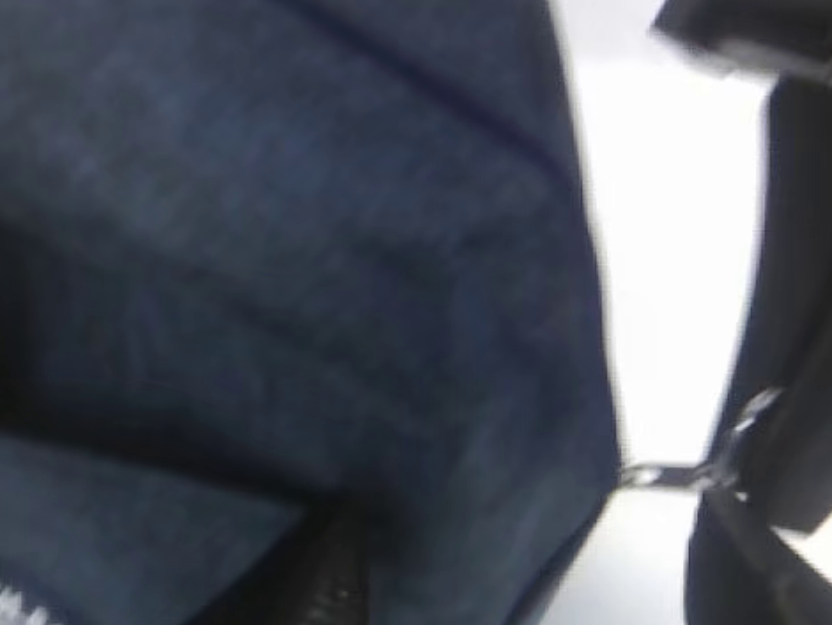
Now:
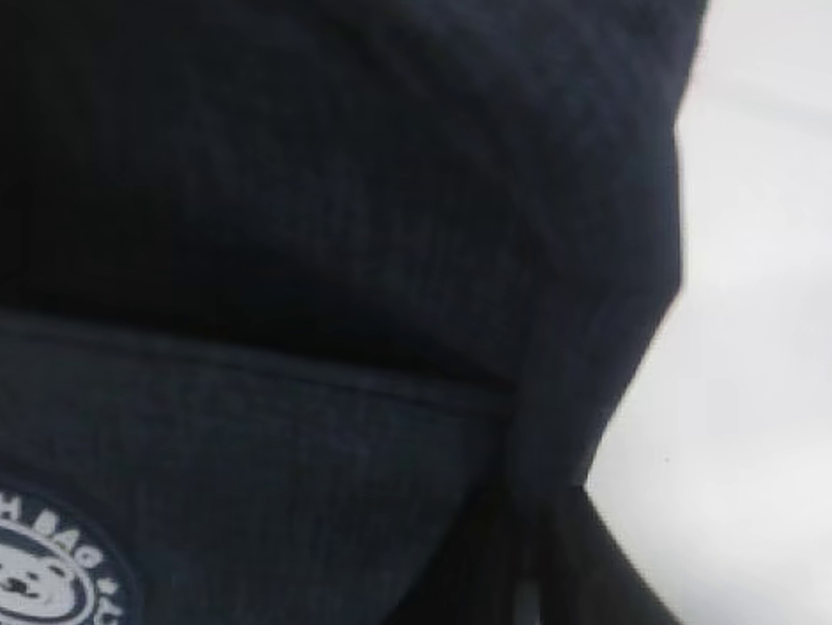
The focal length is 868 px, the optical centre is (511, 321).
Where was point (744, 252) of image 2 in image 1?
[676, 359]
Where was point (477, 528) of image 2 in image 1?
on the gripper
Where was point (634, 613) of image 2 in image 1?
on the gripper
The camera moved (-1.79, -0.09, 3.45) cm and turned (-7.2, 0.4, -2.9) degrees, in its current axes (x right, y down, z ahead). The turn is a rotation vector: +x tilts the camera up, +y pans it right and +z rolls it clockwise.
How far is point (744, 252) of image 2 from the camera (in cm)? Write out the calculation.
Same point in image 1: (676, 359)
Lens distortion: small
Without the rotation = (676, 359) rotated by (7.2, -0.4, 2.9) degrees = (671, 258)
Parallax in x = 671 − 744 = -73 px
Pixels from centre = 671 − 511 = 160 px
Depth = (focal length × move right − pixels from centre × move ahead) ÷ parallax = (868 × (-1.79) − 160 × 3.45) ÷ (-73) = (-1553.72 − 552) ÷ (-73) = -2105.72 ÷ (-73) = 28.8 cm
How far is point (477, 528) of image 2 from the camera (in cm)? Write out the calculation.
Same point in image 1: it moves with the camera, so can't triangulate
Depth ≈ 10.2 cm
